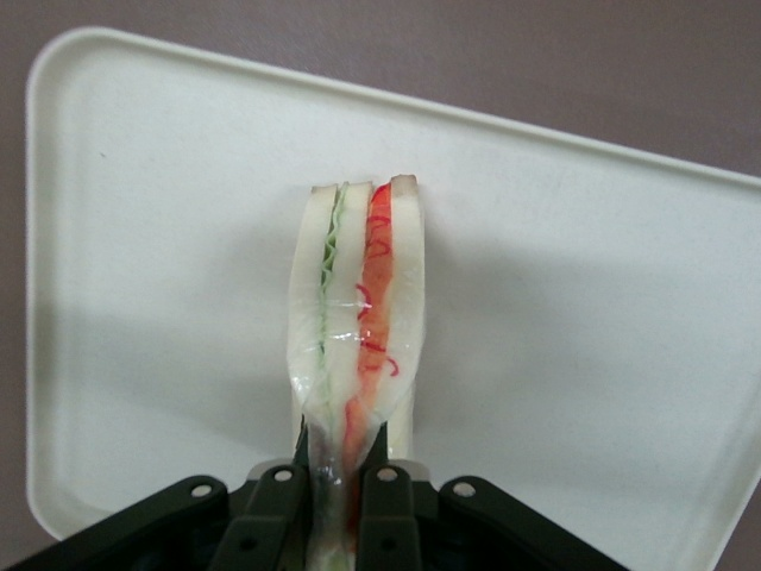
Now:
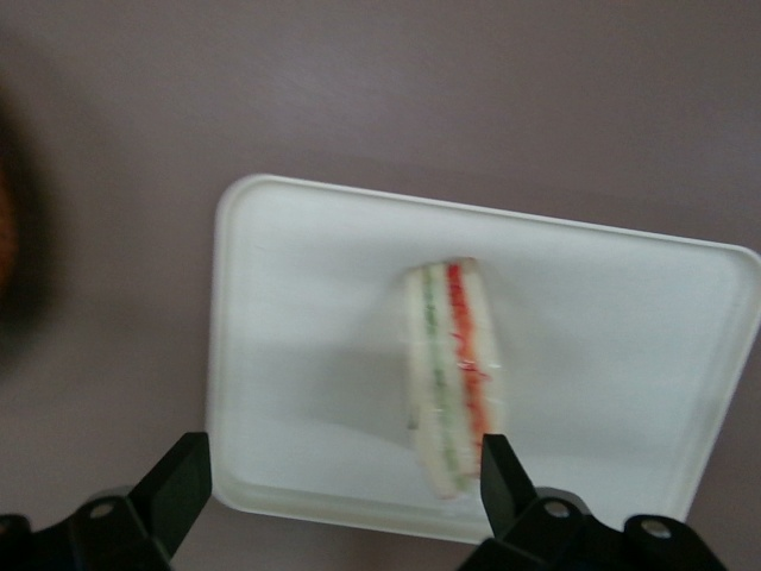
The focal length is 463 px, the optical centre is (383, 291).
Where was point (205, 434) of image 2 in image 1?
on the gripper
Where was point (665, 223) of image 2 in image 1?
[720, 152]
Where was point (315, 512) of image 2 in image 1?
hidden
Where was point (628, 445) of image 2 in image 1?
[636, 478]
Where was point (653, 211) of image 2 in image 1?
[705, 132]
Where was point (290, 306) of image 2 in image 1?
[150, 249]
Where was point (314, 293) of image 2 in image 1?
[186, 231]
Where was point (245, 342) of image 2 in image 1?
[82, 301]
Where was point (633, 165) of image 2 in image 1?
[682, 56]
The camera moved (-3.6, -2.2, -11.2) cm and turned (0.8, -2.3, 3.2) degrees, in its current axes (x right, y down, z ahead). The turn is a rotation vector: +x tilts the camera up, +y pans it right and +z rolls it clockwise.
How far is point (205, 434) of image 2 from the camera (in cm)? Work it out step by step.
Match in image 1: it moves with the camera, so can't triangulate
Depth by eye ≈ 14.8 cm
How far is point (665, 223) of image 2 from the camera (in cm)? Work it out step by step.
Match in image 1: (720, 152)
Lens distortion: small
Corrected for the turn = (720, 152) rotated by (-0.8, 2.3, -3.2) degrees = (739, 135)
Parallax in y = 135 - 223 = -88 px
Pixels from centre = 135 - 291 = -156 px
Depth = (focal length * move down - pixels from centre * move ahead) / parallax = (463 * (-2.2) - (-156) * (-11.2)) / (-88) = (-1018.6 - 1747.2) / (-88) = -2765.8 / (-88) = 31.4 cm
